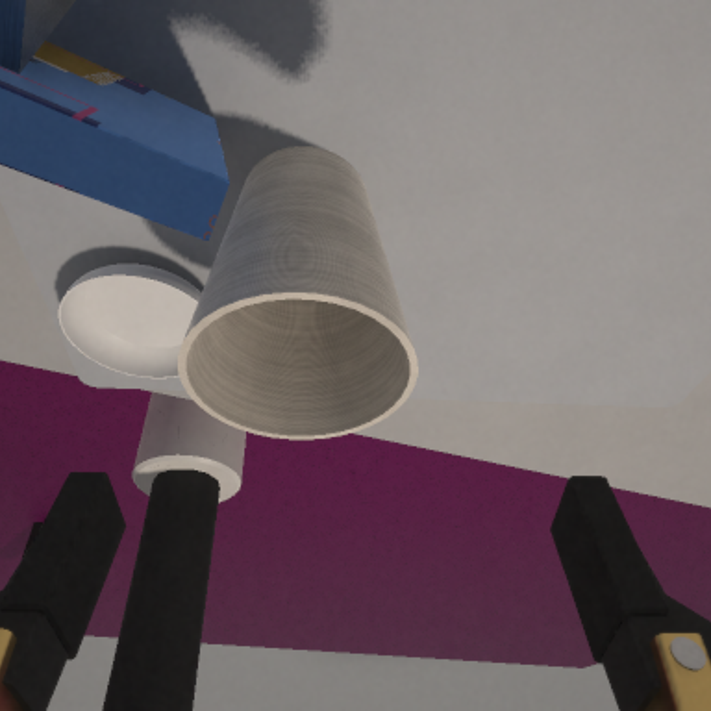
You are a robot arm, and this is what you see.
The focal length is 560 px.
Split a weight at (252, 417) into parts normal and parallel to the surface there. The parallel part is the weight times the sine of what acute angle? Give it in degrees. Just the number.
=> 82
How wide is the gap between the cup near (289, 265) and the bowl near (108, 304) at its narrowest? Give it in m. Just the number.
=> 0.041
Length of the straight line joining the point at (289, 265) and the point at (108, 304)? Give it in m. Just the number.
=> 0.184
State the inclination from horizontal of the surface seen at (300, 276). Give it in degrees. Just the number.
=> 83
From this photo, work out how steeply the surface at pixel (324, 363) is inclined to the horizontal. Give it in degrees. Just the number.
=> 83
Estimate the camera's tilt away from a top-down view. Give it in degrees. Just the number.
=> 51
